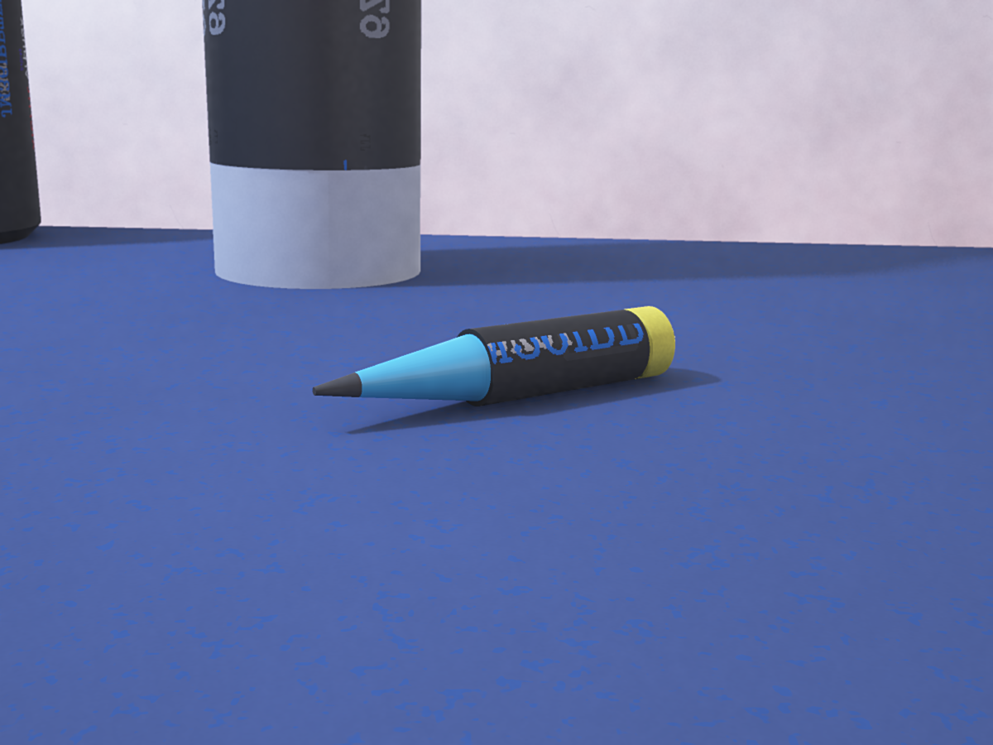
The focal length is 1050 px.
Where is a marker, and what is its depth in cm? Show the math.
Pixel: (522, 360)
Endpoints: (488, 326), (498, 402)
Apparent size = sqrt((498 - 488)**2 + (402 - 326)**2) = 77 px
Real size ~ 1.7 cm
Distance = focal length * real size / apparent size = 1050 * 1.7 / 77 = 23.2 cm
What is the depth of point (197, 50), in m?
0.652
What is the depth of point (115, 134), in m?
0.665
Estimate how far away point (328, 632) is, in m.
0.134
